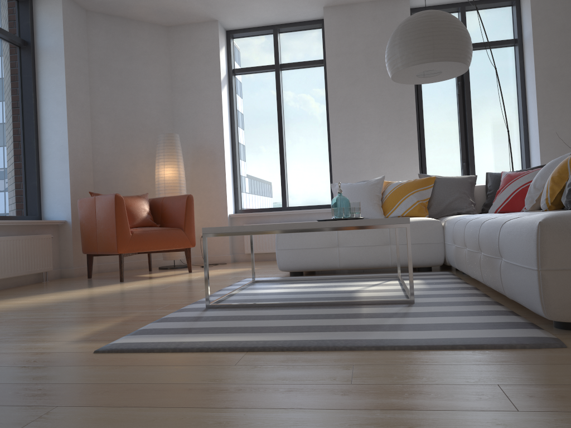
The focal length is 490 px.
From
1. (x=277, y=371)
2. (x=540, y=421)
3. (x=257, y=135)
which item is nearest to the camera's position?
(x=540, y=421)

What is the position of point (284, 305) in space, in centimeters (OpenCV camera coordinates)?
(-1, 48, 258)

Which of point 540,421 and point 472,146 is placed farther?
point 472,146

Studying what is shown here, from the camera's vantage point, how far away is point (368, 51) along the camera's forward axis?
579 cm

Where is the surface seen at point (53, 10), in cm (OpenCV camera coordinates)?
(-244, -214, 521)

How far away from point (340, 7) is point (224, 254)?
10.7 ft

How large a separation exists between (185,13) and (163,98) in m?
1.04

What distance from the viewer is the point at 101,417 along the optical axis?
119 centimetres

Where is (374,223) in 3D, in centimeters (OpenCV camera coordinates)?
(45, 5, 251)

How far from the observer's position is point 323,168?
6333mm

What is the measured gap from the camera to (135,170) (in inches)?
232

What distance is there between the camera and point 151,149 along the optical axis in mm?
6012

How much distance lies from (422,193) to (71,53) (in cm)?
395

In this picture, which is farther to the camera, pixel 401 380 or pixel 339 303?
pixel 339 303

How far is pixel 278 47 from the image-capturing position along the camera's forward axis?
6.32 meters

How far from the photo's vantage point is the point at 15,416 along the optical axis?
122 centimetres

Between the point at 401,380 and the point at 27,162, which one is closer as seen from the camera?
the point at 401,380

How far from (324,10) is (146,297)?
165 inches

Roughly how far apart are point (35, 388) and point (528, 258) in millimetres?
1697

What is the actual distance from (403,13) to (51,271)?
4.79 metres

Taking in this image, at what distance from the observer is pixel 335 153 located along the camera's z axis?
5844 mm

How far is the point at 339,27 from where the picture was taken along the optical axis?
585cm

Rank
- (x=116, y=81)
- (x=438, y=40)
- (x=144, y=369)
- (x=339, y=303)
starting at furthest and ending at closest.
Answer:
(x=116, y=81), (x=438, y=40), (x=339, y=303), (x=144, y=369)
